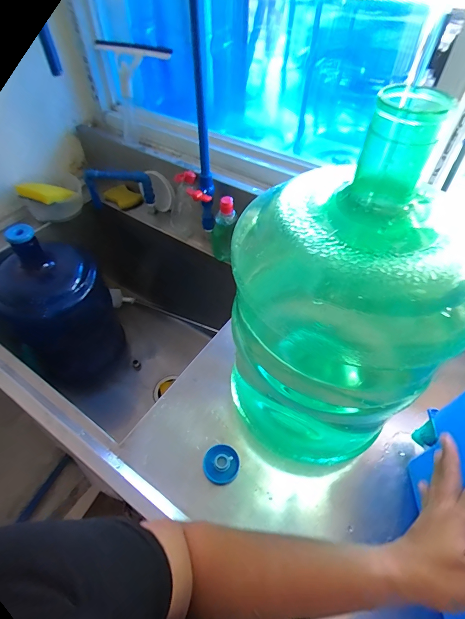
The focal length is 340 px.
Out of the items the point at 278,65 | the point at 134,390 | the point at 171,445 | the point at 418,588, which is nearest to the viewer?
the point at 418,588

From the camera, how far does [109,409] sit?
109.8cm

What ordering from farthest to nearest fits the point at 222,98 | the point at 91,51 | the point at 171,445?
the point at 222,98 > the point at 91,51 > the point at 171,445

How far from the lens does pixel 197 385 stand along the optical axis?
61.7 centimetres

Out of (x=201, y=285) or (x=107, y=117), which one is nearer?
(x=107, y=117)

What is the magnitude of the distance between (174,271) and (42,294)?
519 millimetres

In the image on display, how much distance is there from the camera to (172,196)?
87.3 cm

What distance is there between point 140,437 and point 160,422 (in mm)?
41

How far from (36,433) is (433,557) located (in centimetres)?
129.5

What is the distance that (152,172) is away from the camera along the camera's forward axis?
0.861m

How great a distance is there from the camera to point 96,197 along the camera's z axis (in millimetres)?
911

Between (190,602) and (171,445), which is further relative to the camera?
(171,445)

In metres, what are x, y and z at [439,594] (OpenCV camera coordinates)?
(0.171, 0.236, 0.278)

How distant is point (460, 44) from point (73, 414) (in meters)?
0.809

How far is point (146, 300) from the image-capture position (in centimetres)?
126.3

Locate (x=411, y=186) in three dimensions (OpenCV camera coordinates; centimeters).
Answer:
(14.7, -10.1, 27.4)

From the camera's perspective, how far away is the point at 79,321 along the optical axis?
0.876 m

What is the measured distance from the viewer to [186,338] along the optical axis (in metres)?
1.404

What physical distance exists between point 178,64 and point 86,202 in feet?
1.746

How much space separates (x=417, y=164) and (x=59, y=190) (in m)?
0.854

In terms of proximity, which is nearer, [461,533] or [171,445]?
[461,533]

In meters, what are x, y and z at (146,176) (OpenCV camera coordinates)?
(-0.220, -0.342, 0.862)

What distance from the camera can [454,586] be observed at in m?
0.276
